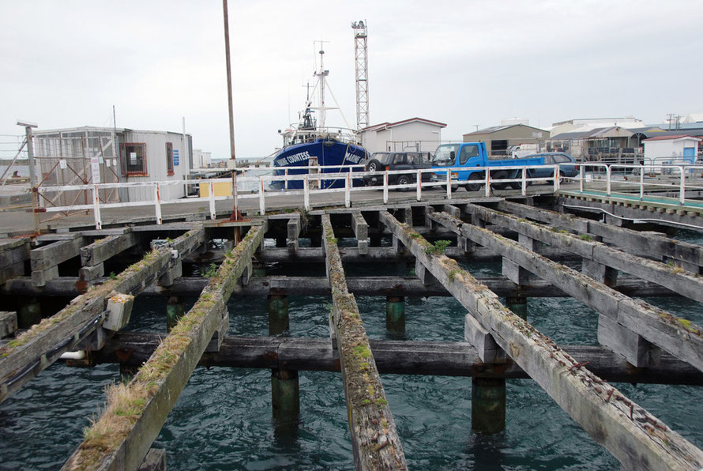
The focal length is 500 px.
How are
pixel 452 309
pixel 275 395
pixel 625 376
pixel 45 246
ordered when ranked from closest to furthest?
pixel 625 376
pixel 275 395
pixel 45 246
pixel 452 309

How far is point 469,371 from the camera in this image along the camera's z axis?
6195 mm

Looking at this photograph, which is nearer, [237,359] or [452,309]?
[237,359]

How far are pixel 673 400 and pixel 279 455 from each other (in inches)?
259

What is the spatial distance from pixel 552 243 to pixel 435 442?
485 cm

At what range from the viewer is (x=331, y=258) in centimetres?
854

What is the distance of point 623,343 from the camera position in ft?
19.4

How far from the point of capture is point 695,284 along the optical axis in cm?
655

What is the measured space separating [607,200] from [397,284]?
8981 mm

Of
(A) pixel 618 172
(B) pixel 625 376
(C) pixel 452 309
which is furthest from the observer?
(A) pixel 618 172

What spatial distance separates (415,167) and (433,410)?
15.4 metres

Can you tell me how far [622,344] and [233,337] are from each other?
4.84 m

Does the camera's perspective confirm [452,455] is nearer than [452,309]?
Yes

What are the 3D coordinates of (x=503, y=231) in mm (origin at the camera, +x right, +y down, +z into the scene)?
(5274, -151, 17500)

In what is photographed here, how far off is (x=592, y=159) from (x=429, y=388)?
131 feet

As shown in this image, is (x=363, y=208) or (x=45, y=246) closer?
(x=45, y=246)

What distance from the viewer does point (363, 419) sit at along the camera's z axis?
11.1ft

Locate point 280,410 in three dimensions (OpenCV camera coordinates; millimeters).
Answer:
(-1052, 2574, 7422)

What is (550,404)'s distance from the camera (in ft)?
27.5

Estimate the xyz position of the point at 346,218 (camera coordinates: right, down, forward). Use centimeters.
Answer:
(-18, -59, 1739)

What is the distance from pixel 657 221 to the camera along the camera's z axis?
1337cm

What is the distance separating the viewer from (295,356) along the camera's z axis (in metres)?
6.61

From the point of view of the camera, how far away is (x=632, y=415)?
3330 mm
